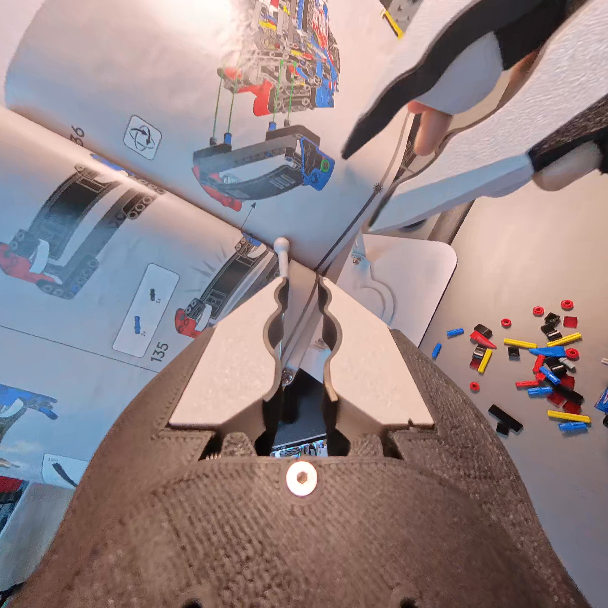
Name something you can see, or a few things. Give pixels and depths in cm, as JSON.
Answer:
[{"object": "white book stand", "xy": [414, 279], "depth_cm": 32.0}, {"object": "open instruction booklet", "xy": [131, 230], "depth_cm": 13.4}]

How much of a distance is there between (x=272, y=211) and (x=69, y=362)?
0.140 m

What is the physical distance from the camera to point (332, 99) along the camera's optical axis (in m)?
0.166

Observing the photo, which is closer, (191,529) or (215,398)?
(191,529)

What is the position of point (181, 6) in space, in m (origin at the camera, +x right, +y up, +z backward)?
(-0.066, 0.161, -0.138)

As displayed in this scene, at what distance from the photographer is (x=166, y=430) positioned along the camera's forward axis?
0.204ft

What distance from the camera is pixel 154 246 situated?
0.456 ft

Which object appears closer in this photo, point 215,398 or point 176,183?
point 215,398

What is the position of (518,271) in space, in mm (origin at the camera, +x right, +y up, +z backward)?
(217, 33, -258)

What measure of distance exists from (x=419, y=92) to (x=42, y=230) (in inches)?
7.35

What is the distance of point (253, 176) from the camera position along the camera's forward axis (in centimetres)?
15.5

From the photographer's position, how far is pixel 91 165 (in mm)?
126

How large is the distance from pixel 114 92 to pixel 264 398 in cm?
17.6

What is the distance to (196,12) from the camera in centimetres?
14.0

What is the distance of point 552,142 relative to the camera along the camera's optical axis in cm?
7.6

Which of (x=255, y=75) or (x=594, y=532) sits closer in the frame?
(x=255, y=75)

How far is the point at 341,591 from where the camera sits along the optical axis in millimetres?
38

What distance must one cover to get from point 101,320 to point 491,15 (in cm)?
21.4
